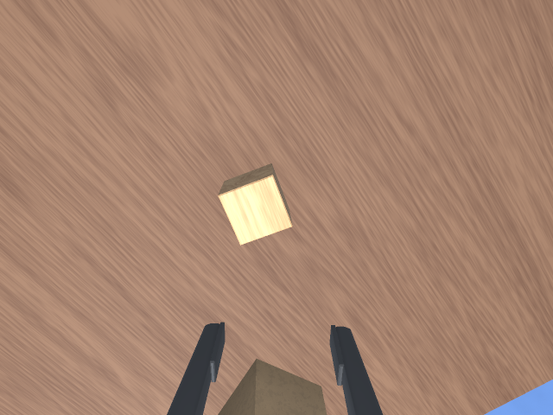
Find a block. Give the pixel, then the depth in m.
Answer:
[255,204], 0.213 m

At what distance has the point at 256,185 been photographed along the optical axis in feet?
0.69

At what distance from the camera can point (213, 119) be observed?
0.23 m

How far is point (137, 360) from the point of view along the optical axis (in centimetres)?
29.6

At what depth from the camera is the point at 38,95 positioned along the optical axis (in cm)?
22.2

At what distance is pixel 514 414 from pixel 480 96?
0.49 meters

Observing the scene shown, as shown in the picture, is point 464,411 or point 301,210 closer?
point 301,210

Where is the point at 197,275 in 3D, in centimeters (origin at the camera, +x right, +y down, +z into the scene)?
(-6.4, 5.5, 27.0)

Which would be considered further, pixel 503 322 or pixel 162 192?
pixel 503 322

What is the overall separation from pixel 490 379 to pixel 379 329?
12.7cm

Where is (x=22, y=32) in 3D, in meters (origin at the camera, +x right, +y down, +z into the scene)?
(-0.160, -0.110, 0.210)

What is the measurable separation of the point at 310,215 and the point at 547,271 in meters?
0.21

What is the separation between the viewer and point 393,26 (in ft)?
0.71

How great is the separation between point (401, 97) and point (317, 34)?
0.07 m

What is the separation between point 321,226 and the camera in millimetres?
260

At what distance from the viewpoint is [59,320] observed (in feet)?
0.92

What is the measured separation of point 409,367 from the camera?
1.015 feet
